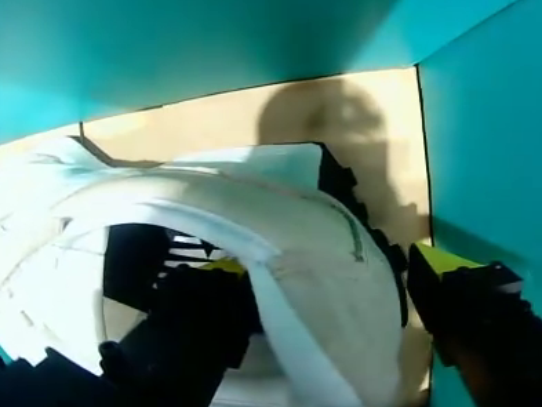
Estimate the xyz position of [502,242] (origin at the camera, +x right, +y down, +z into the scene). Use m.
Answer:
(0.087, 0.020, 0.088)

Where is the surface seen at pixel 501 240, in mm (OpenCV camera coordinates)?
(87, 20, 88)

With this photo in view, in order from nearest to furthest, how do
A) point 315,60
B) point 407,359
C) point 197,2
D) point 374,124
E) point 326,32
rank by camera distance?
1. point 197,2
2. point 326,32
3. point 315,60
4. point 374,124
5. point 407,359

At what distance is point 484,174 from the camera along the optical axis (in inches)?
3.66

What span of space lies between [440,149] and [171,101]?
14.3cm

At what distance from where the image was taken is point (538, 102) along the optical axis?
0.178ft

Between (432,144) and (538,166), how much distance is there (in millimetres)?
78

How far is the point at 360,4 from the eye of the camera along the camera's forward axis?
0.06m

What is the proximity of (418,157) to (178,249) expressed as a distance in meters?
0.13

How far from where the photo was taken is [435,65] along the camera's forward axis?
4.38 inches

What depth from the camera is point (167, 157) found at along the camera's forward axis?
157 mm

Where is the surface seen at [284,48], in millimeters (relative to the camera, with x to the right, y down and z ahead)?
(3, -53, 91)

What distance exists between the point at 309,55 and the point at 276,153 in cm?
4.5

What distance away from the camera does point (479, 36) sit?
0.07 metres

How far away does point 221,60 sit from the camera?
0.10 metres

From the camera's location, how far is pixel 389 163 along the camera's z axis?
0.15m

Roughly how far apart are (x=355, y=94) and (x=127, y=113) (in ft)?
0.43

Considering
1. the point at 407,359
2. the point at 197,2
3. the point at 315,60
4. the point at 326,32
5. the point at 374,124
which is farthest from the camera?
the point at 407,359

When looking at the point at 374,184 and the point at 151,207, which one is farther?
the point at 374,184

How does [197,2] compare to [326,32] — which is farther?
[326,32]

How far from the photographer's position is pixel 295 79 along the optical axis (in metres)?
0.14

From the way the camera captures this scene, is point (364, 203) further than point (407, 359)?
No

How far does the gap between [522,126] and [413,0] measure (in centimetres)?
5.4
